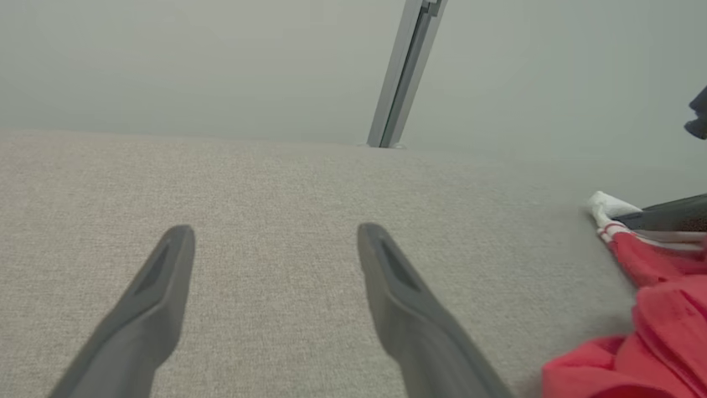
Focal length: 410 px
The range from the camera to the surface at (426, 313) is 8.0cm.
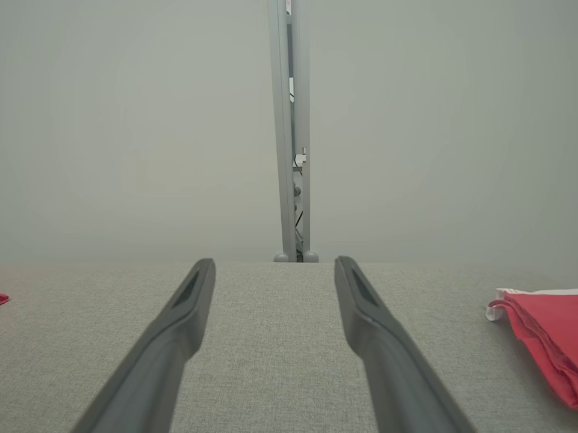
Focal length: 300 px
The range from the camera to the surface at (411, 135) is 65.2cm.
